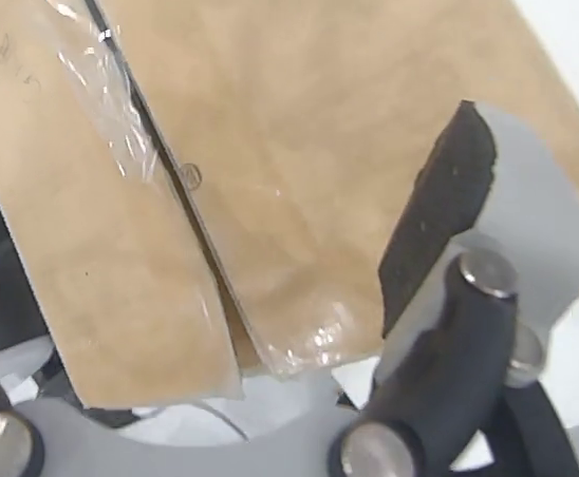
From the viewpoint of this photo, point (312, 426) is 7 centimetres away.
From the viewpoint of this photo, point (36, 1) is 19 centimetres away.
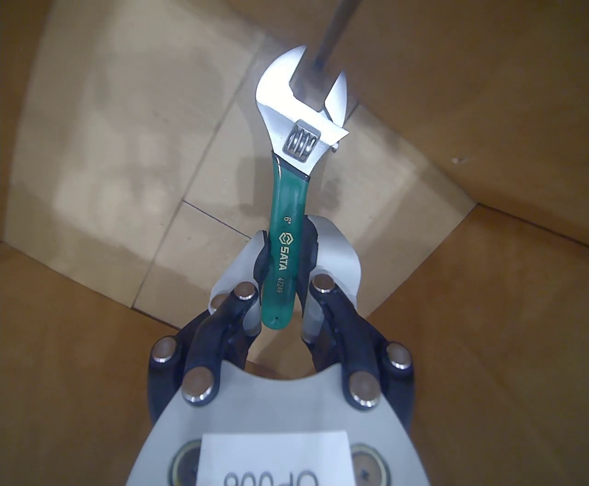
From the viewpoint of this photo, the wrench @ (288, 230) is 12 centimetres away.
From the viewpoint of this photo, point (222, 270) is 17 centimetres away.
